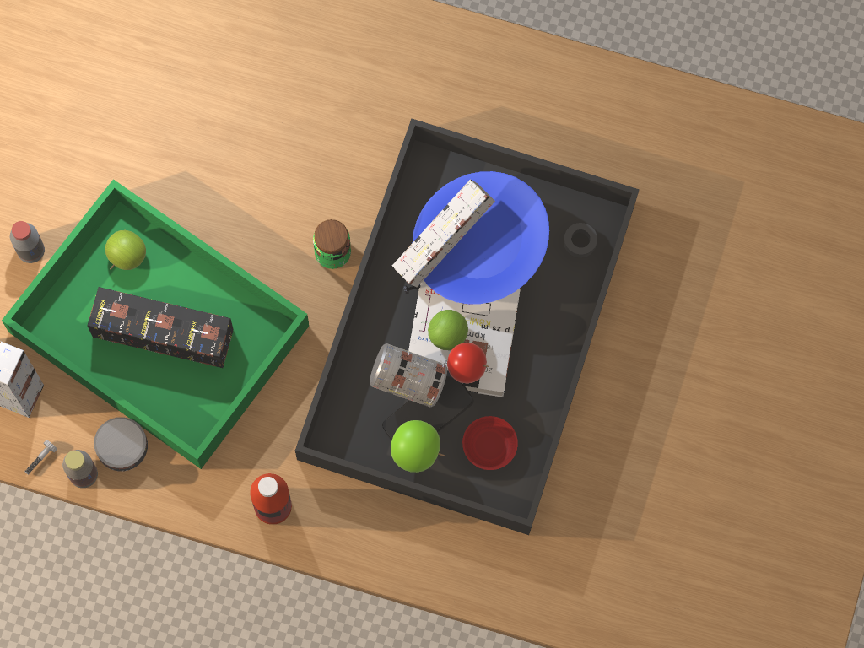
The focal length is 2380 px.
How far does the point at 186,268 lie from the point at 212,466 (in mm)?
341

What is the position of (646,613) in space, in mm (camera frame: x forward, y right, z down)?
(3857, 347, 469)

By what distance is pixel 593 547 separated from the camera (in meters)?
3.885

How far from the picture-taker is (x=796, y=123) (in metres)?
4.087

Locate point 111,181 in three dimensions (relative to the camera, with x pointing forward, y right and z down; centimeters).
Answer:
(396.3, -53.2, -23.6)

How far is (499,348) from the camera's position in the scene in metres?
3.934

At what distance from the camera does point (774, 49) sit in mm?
5069

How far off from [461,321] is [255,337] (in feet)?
1.158

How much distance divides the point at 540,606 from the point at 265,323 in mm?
655

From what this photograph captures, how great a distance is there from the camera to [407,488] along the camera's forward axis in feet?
12.632

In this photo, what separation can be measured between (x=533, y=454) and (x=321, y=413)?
356 mm

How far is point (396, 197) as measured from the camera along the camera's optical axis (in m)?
4.038

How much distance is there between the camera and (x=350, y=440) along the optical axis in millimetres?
3924

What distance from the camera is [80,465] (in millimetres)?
3796
